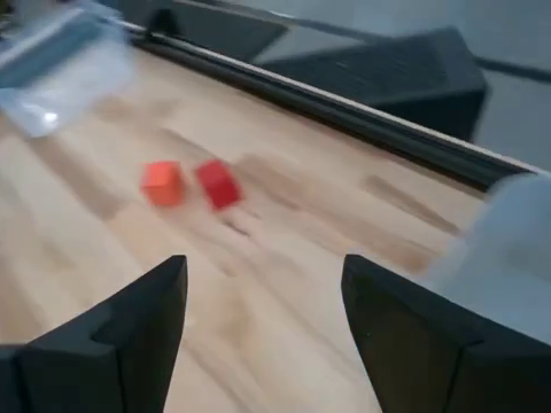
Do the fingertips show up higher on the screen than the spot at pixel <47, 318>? Yes.
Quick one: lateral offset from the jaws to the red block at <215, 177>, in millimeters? It comes to 25 millimeters left.
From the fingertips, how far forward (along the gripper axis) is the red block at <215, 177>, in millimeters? The red block at <215, 177>: 245 millimeters.
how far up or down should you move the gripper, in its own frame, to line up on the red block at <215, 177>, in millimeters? You'd move 39 millimeters down.
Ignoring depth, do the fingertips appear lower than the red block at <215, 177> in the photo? Yes.
